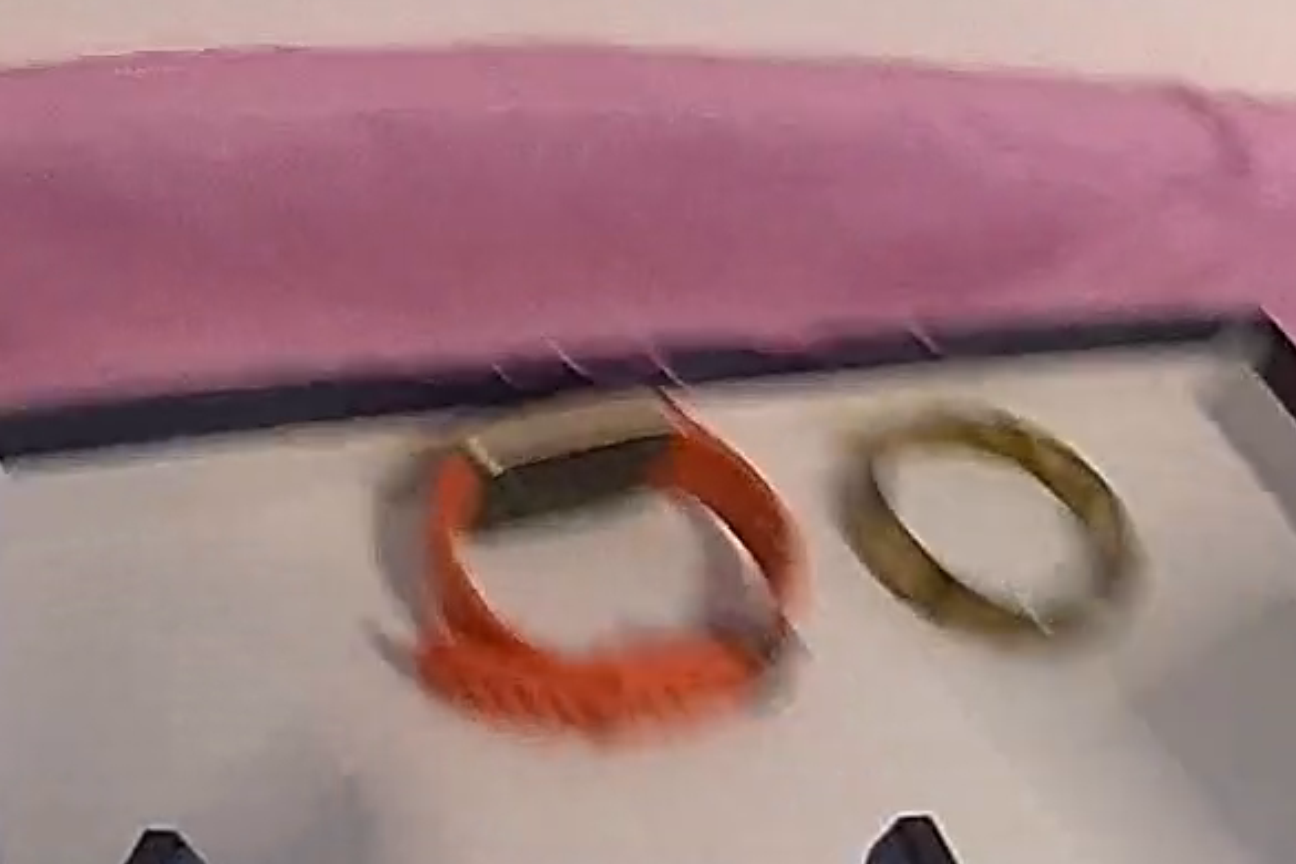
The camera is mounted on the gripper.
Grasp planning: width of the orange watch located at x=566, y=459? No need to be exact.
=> 0.07 m
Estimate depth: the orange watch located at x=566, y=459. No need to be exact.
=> 0.25 m
